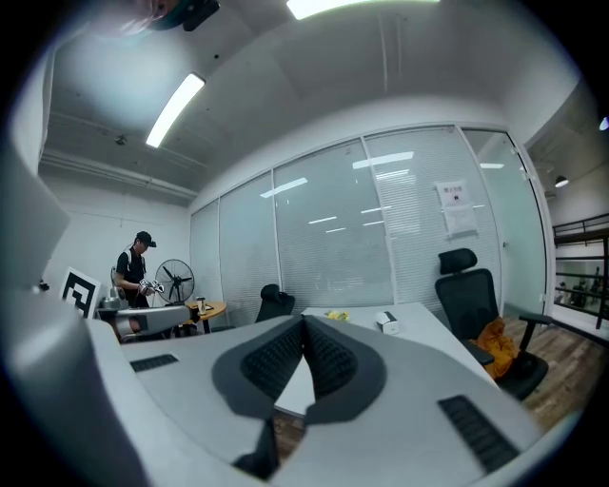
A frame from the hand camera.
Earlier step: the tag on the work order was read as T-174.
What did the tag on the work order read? T-174
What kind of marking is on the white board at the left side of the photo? It has a black and white square marker pattern.
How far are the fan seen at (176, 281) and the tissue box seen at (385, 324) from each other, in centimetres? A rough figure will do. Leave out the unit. 290
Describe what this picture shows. A wide-angle view past a gripper's jaws shows an office room with a white table, office chairs, glass partition walls, and a person in a cap standing on the left.
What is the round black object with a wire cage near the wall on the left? It is a large fan.
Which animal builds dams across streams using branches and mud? A beaver
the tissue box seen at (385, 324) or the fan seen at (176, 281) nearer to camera tissue box
